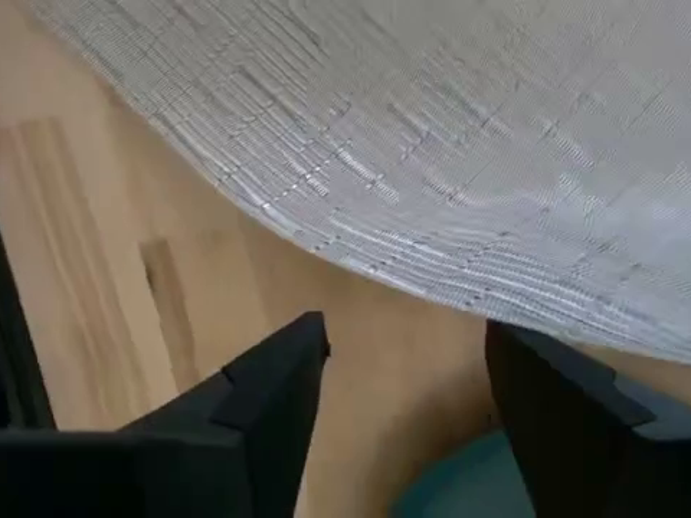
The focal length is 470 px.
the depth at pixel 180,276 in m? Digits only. 0.194
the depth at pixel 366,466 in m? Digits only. 0.196
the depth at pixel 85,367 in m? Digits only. 0.203
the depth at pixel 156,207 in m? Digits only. 0.192
